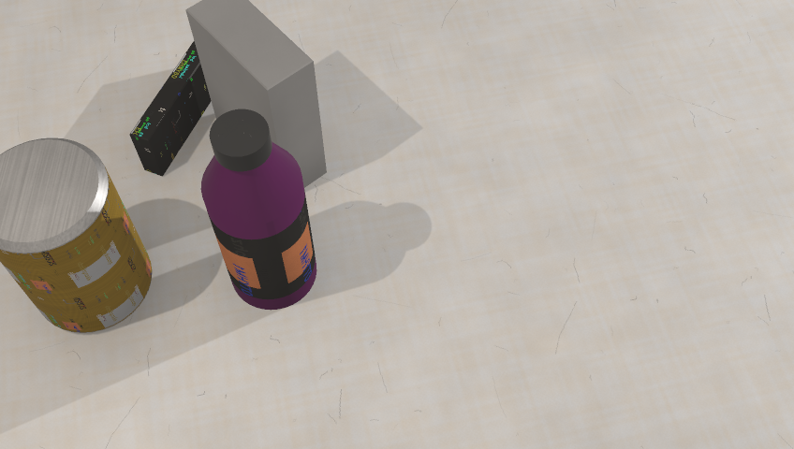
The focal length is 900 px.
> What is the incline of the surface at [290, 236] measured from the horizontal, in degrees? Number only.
90
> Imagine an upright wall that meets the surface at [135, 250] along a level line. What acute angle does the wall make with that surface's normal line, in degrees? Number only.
90
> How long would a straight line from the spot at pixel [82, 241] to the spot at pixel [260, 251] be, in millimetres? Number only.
94
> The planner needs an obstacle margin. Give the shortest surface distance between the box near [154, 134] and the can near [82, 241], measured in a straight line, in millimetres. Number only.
51
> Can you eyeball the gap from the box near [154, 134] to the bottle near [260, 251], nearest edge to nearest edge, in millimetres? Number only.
82
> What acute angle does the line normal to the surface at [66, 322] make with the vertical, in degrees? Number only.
90
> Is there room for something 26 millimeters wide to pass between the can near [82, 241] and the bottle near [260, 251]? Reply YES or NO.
YES
